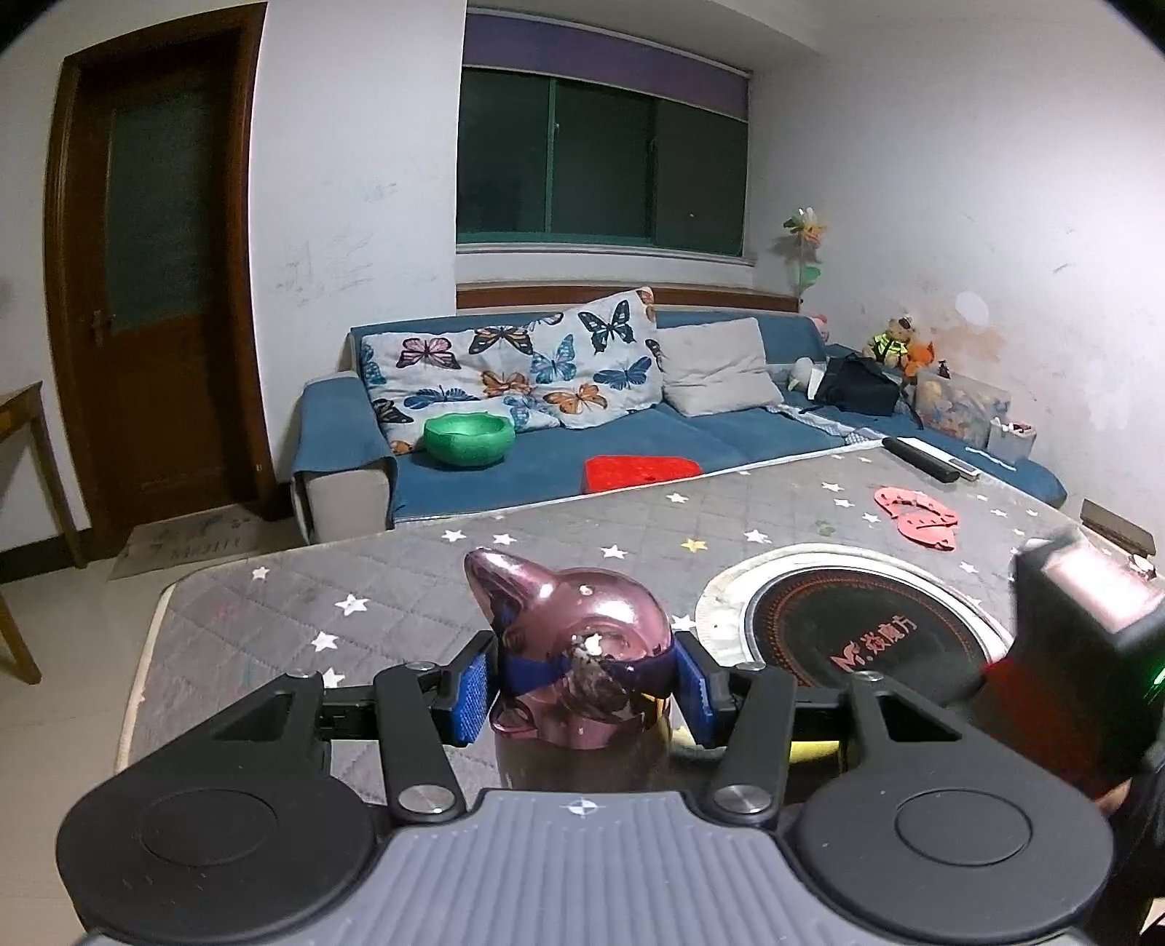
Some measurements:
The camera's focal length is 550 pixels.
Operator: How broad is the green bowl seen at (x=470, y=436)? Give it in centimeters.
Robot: about 26.6 cm
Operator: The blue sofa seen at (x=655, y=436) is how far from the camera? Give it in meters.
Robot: about 1.834 m
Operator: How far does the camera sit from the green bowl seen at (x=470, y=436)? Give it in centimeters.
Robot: about 144.5 cm
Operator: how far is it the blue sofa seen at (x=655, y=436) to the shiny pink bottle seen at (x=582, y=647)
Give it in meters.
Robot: about 1.752 m
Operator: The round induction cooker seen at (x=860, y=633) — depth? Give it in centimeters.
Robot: about 38.5 cm
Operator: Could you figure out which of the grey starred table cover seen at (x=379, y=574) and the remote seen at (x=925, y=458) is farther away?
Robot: the remote
